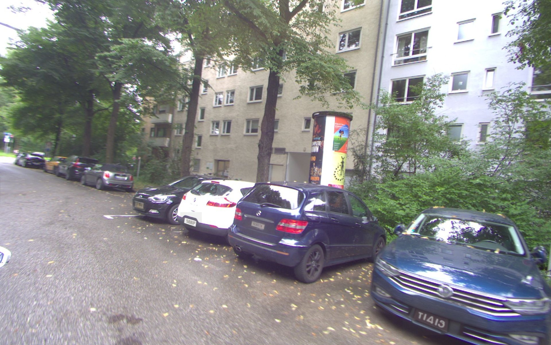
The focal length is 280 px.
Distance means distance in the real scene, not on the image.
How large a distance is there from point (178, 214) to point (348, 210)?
3.93 m

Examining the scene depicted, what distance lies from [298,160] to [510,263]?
1978cm

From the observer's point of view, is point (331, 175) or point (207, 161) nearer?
point (331, 175)

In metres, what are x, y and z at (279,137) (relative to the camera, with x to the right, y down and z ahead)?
(0.22, -3.25, 22.64)

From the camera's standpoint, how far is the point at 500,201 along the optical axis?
7.02 meters

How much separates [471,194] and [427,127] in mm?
2917

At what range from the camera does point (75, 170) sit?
714 inches

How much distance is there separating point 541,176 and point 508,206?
1071mm

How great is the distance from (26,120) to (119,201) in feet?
98.8

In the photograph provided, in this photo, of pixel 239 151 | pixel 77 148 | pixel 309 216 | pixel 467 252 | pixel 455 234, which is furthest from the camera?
pixel 77 148

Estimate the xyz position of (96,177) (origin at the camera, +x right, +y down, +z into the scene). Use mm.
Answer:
(-9791, -156, 15362)

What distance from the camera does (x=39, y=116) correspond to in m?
34.5

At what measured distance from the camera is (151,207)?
25.6 feet

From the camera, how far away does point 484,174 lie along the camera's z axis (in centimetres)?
747

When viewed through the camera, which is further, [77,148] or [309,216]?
[77,148]

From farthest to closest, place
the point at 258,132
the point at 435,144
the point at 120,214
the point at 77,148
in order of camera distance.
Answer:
the point at 77,148
the point at 258,132
the point at 435,144
the point at 120,214

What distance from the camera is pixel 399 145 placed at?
9336mm

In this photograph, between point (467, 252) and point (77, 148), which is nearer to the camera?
point (467, 252)

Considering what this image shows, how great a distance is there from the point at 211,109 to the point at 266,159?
734 inches

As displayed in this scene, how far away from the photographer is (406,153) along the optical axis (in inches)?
362

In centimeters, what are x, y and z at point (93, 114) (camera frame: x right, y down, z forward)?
(-1789, -618, 2769)

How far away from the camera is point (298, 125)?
70.5 ft

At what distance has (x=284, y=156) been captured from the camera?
72.9ft
